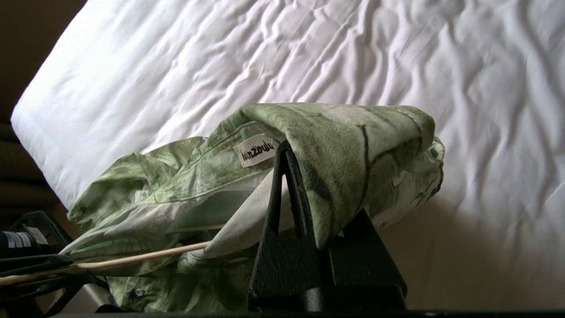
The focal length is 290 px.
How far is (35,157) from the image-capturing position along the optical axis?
59.8cm

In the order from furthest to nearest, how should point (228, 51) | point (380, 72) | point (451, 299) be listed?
1. point (228, 51)
2. point (380, 72)
3. point (451, 299)

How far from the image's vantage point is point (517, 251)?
30.7cm

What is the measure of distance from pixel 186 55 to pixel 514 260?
1.835 feet

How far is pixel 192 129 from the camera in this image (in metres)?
0.475

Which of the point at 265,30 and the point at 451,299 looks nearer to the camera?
the point at 451,299

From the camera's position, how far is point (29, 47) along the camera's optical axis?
1149 millimetres

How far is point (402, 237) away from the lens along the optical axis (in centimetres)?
34.8

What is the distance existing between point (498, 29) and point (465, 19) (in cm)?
4.2

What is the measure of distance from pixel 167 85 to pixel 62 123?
0.249 meters

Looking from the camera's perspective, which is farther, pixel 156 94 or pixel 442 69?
pixel 156 94

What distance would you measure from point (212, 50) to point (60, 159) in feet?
1.229

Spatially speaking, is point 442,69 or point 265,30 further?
point 265,30

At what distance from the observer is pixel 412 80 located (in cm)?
38.4

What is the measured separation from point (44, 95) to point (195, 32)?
37.2 centimetres

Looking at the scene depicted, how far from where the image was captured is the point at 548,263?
0.974 ft

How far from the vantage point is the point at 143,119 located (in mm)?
515

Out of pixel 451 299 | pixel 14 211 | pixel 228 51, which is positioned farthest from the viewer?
pixel 14 211

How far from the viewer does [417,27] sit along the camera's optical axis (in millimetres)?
398

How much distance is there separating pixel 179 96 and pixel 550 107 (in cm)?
52.6

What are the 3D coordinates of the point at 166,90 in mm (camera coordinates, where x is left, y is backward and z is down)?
(210, -512, -125)

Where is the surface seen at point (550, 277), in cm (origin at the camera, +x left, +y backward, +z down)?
(-28.0, -29.4, 12.3)

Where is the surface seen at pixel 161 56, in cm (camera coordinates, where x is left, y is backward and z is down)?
(22.8, -53.2, -19.4)
